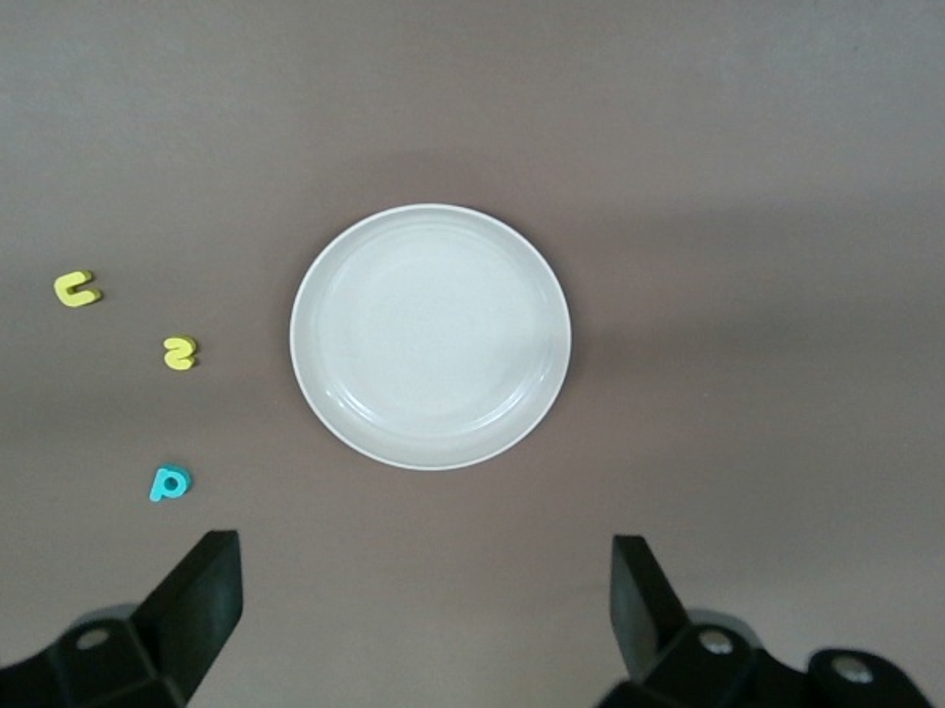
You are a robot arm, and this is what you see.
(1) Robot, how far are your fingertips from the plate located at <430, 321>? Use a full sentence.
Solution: Right now, the plate located at <430, 321> is 12.0 inches from the gripper tips.
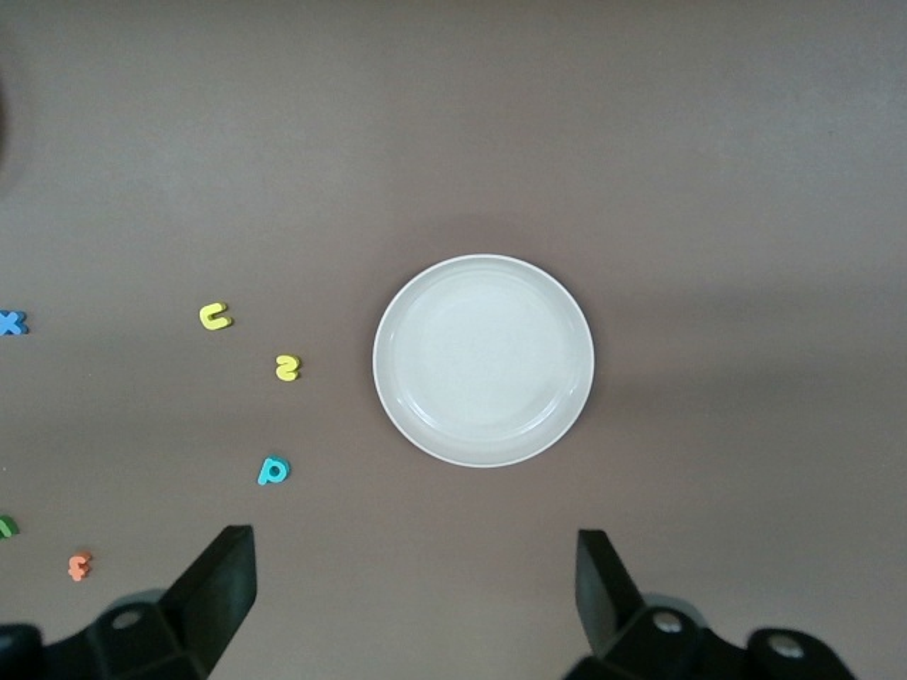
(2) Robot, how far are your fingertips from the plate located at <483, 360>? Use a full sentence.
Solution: Right now, the plate located at <483, 360> is 13.9 inches from the gripper tips.
